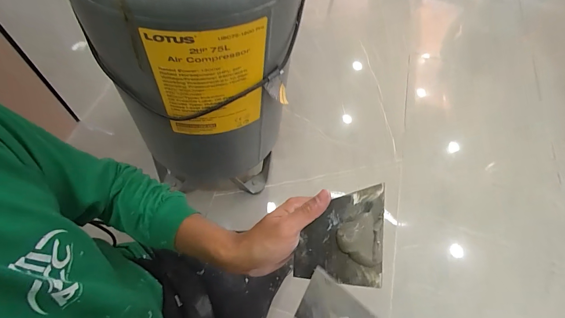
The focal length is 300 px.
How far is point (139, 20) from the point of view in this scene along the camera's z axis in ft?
1.321

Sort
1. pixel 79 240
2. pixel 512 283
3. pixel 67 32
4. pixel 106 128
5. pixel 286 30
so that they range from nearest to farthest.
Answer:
pixel 79 240, pixel 286 30, pixel 67 32, pixel 512 283, pixel 106 128

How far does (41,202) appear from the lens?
0.267 meters

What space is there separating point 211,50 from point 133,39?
0.111 m

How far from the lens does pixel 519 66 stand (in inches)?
68.19

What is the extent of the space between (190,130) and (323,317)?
1.425 feet

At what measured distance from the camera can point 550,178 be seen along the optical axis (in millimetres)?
1129

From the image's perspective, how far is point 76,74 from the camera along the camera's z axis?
902 millimetres

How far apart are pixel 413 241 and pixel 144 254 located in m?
0.792

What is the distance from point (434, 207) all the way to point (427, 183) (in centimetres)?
9.7

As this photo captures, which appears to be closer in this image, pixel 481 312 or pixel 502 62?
pixel 481 312

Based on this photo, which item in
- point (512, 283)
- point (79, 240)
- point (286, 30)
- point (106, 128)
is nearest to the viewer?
point (79, 240)

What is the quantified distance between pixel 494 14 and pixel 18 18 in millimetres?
2232

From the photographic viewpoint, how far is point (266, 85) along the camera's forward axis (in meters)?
0.576

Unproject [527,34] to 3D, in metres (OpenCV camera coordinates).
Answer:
(1.386, -0.705, 1.710)

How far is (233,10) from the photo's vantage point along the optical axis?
41.6cm

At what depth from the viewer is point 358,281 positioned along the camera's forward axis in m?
0.337

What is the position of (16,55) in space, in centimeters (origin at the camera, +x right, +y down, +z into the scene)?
(-69.6, -27.1, 79.0)

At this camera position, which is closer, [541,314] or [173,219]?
[173,219]

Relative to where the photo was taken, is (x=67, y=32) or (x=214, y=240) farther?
(x=67, y=32)

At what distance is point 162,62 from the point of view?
18.17 inches

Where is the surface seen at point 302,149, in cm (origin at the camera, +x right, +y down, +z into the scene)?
(7.6, -3.5, 112.3)

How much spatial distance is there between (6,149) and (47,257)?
0.313 feet
